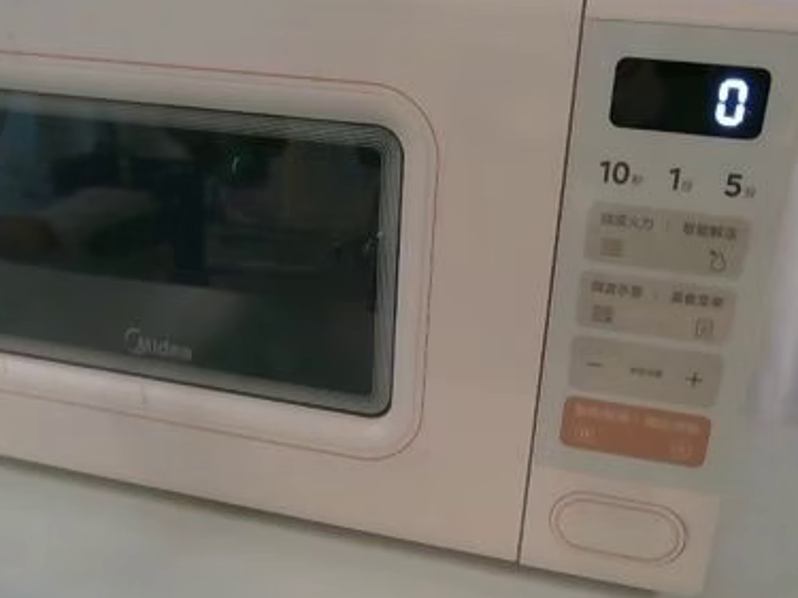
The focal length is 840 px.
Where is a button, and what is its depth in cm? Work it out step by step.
Pixel: (605, 526)
Endpoints: (552, 516), (686, 539)
Size in pixels = sqrt((686 - 552)^2 + (539 - 516)^2) = 136 px
Physical size ≈ 5.7 cm
Distance = focal length * physical size / size in pixels = 840 * 5.7 / 136 = 35.2 cm
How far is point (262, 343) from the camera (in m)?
0.377
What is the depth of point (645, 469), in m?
0.346
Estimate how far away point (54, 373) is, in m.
0.406
